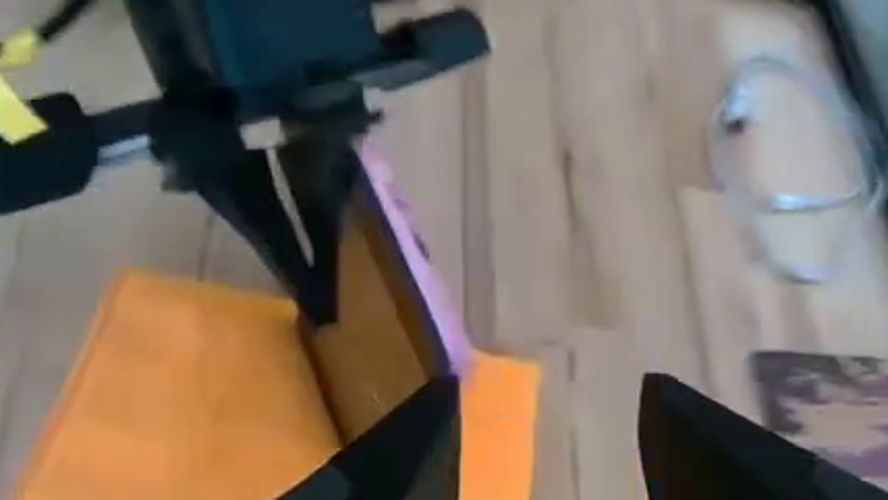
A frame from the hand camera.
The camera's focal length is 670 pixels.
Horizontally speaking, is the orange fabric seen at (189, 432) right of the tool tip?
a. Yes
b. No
b. No
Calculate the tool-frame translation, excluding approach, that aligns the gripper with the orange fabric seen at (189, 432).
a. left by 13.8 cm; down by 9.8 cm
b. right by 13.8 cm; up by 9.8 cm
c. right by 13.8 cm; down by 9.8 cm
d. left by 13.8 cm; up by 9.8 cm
a. left by 13.8 cm; down by 9.8 cm
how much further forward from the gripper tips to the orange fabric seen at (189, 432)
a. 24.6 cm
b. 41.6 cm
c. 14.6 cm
c. 14.6 cm
